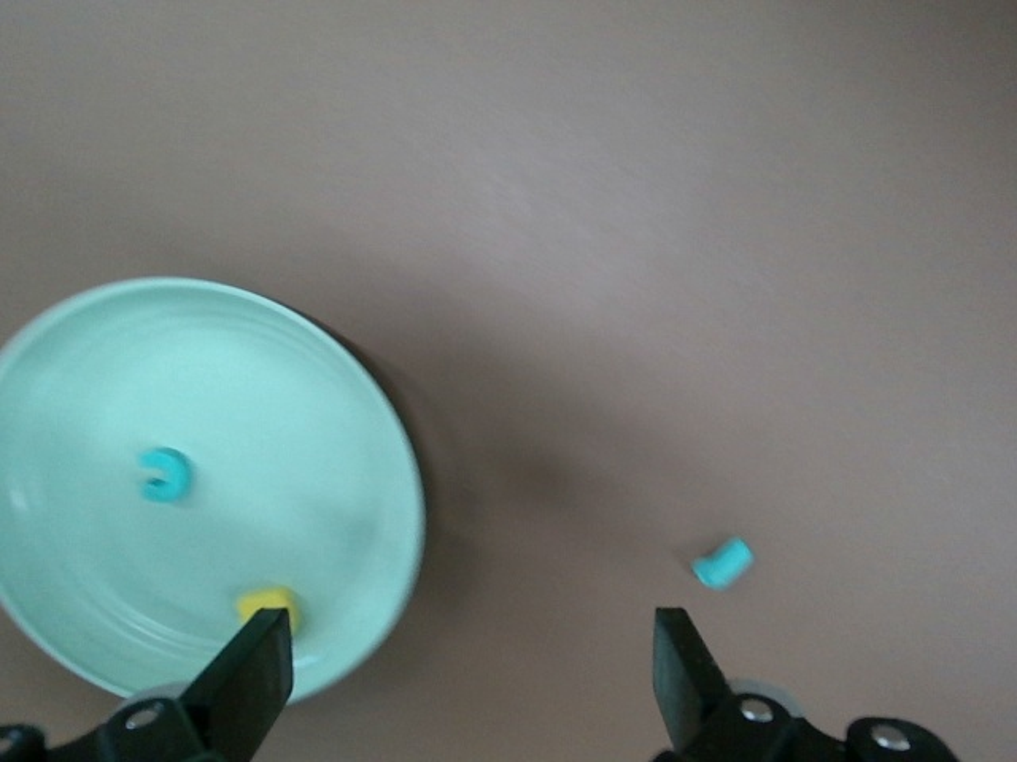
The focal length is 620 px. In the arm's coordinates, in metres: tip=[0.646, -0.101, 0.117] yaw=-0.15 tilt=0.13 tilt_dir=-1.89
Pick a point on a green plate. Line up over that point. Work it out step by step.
Green plate: pixel (375, 421)
Going straight down, the gripper lands at: (496, 466)
Offset right in the image ~ -0.050 m
Offset up in the image ~ 0.026 m
Image right, in the arm's axes = (cos(yaw), sin(yaw)) = (cos(-0.15), sin(-0.15)) = (0.989, -0.149)
Image up, in the arm's axes = (-sin(yaw), cos(yaw)) = (0.149, 0.989)
Move = offset right * image right + offset up * image up = -0.050 * (0.989, -0.149) + 0.026 * (0.149, 0.989) = (-0.046, 0.033) m
Target = tip + move = (0.646, -0.101) + (-0.046, 0.033) = (0.600, -0.068) m
Distance to move = sqrt((-0.046)**2 + 0.033**2) = 0.057 m
Already lined up (within 0.02 m)? 0.057 >= 0.02, so no
